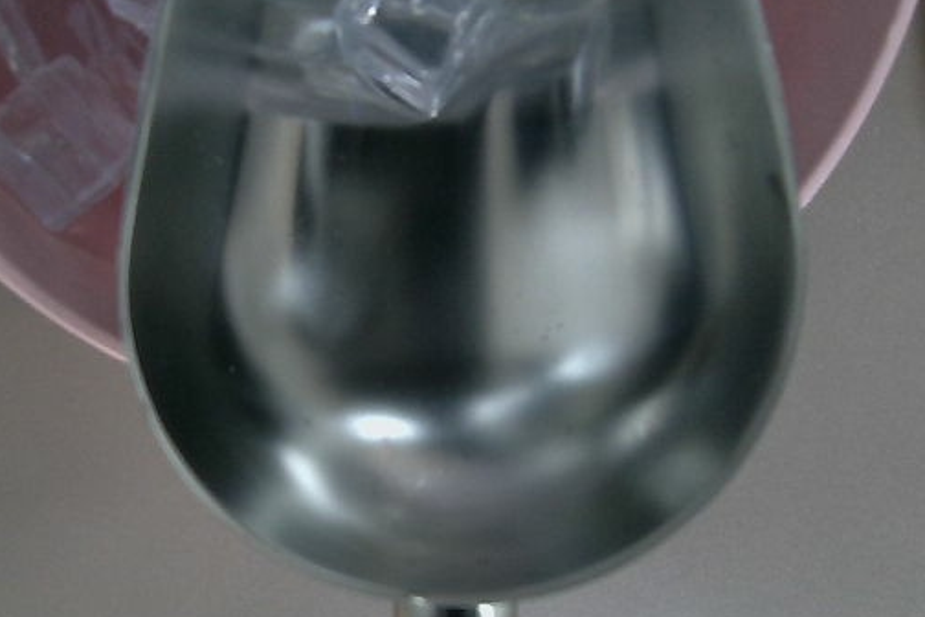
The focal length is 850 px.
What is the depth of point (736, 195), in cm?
13.1
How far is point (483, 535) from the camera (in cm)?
11.9
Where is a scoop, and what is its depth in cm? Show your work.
Location: (459, 353)
Edges: (142, 391), (775, 391)
Span in pixels = 775 - 142 = 633 px
Actual span ~ 9.4 cm
Distance from the camera = focal length * actual span / span in pixels = 850 * 9.4 / 633 = 12.6 cm
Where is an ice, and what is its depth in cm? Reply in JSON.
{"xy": [39, 133], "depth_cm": 17.5}
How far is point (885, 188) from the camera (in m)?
0.274
